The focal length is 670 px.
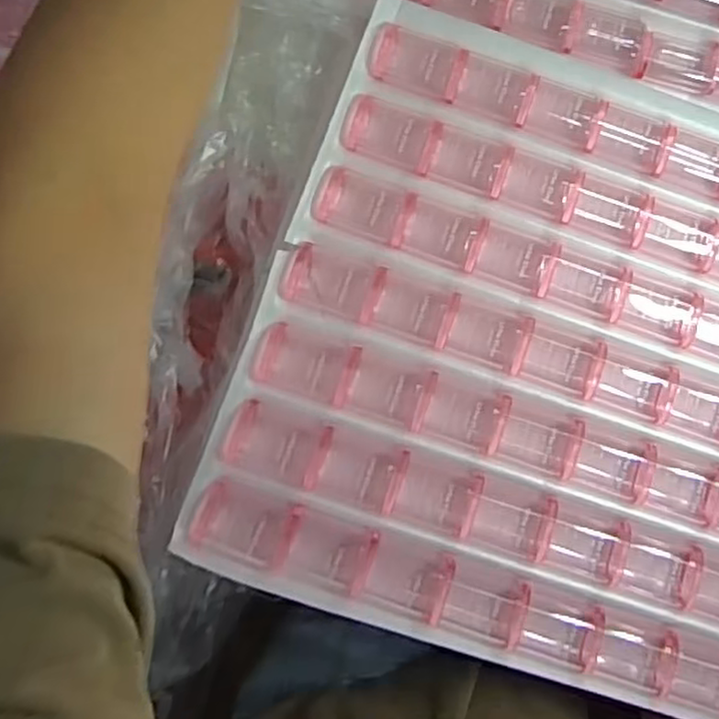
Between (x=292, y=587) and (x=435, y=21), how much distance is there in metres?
0.298

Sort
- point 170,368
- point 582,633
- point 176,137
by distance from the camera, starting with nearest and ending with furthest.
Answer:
1. point 176,137
2. point 582,633
3. point 170,368

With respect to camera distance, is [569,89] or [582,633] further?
[582,633]

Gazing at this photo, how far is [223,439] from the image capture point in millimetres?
376

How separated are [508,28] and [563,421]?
219 mm

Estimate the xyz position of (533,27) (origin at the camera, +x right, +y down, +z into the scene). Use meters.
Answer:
(0.096, -0.186, 0.335)

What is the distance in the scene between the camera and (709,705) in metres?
0.359

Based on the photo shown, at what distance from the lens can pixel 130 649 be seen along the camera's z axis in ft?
0.665

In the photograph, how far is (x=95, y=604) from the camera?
19.4 cm

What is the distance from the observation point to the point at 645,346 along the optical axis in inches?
13.43

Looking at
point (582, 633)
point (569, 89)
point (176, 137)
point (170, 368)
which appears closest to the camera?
point (176, 137)

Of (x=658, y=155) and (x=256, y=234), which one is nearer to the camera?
(x=658, y=155)

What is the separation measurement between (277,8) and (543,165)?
0.163 m

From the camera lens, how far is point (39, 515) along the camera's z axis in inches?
7.34

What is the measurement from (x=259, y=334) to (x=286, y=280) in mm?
30

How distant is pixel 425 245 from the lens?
13.75 inches

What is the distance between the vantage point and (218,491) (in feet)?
1.252

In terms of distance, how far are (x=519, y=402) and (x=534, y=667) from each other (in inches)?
5.01

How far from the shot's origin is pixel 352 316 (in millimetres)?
354

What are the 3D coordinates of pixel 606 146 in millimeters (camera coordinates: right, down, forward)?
(133, -115, 329)

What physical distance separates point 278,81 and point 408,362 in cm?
16.9

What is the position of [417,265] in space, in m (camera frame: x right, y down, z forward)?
(0.032, -0.051, 0.352)

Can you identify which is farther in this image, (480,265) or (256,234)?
(256,234)
